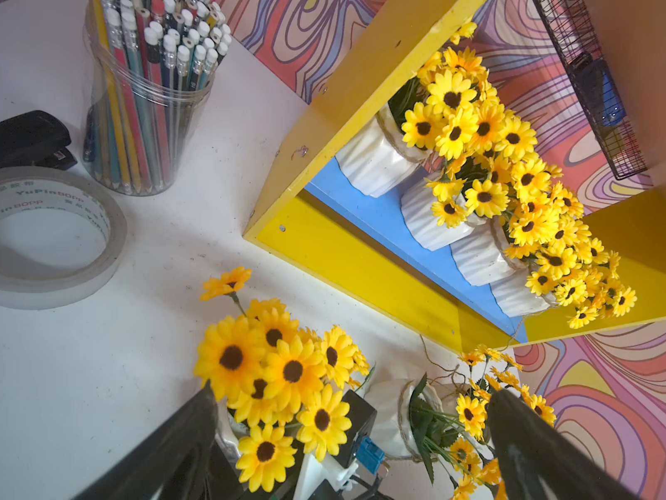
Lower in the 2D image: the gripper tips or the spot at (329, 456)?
The spot at (329, 456)
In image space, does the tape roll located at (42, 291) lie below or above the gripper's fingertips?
Above
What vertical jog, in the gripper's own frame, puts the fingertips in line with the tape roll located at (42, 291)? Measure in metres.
Down: 0.03m
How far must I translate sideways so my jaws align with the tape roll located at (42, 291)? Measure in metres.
Left: 0.22m
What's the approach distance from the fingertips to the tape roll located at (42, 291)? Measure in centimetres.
About 10cm
